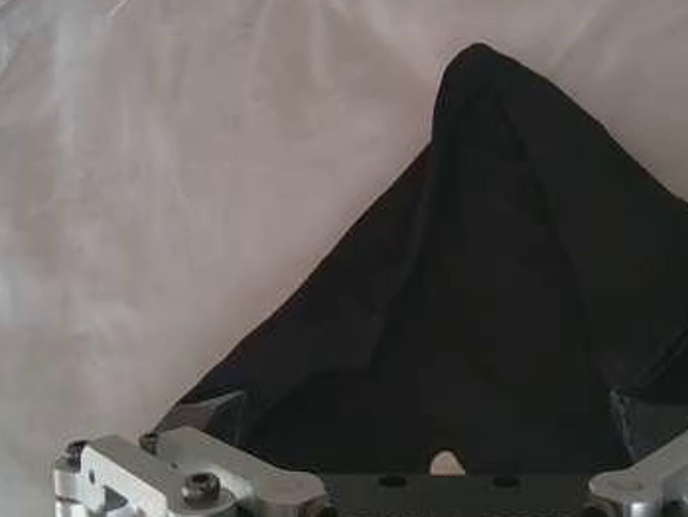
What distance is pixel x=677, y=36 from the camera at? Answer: 35.4 cm.
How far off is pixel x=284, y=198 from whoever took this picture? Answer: 47.6 cm.
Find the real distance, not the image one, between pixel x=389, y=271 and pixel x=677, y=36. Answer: 17.7 cm.
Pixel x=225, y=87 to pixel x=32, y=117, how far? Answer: 35.8 cm.
